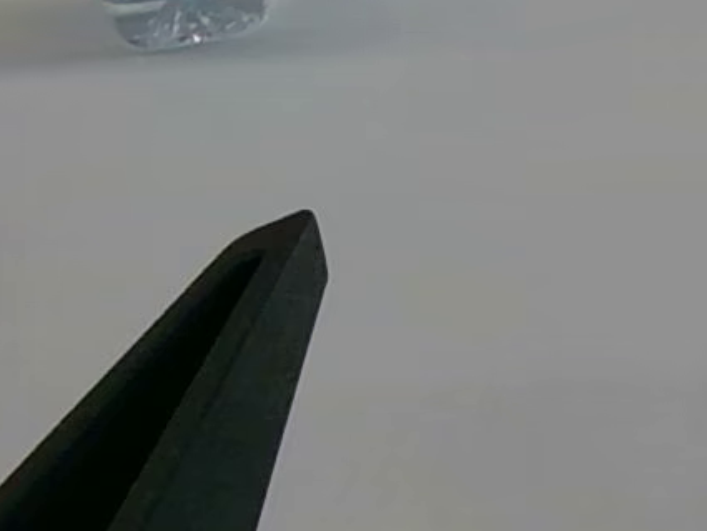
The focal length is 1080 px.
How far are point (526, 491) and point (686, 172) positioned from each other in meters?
0.118

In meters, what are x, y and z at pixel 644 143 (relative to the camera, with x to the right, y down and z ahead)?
(0.086, -0.036, 0.312)

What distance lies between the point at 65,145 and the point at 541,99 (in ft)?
0.505

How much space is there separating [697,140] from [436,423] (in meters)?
0.125

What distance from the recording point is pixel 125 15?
1.374 ft

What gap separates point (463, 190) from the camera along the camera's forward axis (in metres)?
0.315

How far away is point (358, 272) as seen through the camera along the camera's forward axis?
29.7cm

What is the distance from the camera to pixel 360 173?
1.095 feet

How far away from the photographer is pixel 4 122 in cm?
40.1

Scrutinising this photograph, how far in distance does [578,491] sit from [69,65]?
0.275 meters

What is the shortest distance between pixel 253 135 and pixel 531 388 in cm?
15.1

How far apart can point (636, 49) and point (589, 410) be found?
0.163 metres

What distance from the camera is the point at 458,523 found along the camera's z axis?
226mm

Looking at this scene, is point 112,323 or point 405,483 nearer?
point 405,483

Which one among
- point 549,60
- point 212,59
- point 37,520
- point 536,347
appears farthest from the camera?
point 212,59

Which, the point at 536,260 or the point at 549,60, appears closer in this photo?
the point at 536,260

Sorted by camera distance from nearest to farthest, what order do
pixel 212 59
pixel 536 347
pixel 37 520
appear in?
pixel 37 520 → pixel 536 347 → pixel 212 59

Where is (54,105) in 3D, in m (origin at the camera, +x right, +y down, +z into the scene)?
(-0.097, -0.054, 0.405)

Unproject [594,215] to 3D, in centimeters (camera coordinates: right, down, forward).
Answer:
(6.7, -1.4, 29.3)

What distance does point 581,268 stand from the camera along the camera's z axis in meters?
0.277

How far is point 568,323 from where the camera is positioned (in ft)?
0.863

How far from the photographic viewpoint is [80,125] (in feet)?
1.283
